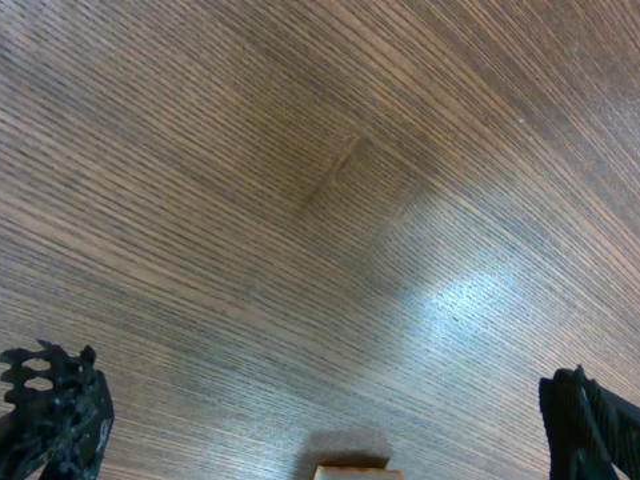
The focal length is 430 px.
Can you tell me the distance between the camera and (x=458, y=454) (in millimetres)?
262

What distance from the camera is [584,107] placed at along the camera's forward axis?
7.72 inches

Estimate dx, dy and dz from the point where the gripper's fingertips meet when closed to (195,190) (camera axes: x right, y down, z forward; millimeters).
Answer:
(-48, -53, 67)

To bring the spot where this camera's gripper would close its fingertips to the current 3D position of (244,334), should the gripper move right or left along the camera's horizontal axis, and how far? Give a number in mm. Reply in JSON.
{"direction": "left", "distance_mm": 34}

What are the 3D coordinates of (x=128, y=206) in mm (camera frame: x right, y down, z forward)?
(-69, -12, 158)

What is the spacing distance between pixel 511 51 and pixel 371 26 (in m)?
0.063

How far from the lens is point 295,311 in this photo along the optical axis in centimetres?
19.3

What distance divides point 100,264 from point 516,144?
0.596ft

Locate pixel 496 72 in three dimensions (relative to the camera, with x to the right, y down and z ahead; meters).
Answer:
(0.074, -0.070, 0.178)

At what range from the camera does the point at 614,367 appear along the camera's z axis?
0.274 meters

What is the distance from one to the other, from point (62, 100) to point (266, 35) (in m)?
0.070

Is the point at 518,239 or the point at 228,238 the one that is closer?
the point at 228,238

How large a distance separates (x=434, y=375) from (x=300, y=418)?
74 mm

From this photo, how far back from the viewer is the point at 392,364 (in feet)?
0.723

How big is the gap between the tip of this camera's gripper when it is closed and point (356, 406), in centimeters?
14.0

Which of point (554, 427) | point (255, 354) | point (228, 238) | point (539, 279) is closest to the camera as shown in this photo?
point (554, 427)

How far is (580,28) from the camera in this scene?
0.594ft

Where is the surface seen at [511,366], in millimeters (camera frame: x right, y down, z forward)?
(111, 73, 246)

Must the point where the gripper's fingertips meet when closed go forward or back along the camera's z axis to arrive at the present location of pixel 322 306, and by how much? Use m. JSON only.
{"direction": "forward", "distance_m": 0.101}

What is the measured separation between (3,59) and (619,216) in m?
0.277

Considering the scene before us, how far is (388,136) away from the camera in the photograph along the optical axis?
0.576 feet

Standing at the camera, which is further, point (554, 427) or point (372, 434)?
point (372, 434)

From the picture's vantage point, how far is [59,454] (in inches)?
3.14

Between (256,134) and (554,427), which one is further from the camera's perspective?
(256,134)

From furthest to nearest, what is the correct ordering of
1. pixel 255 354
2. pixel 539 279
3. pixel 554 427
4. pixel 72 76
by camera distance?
pixel 539 279, pixel 255 354, pixel 72 76, pixel 554 427

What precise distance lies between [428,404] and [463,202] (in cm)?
11.7

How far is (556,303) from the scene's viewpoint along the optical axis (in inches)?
9.36
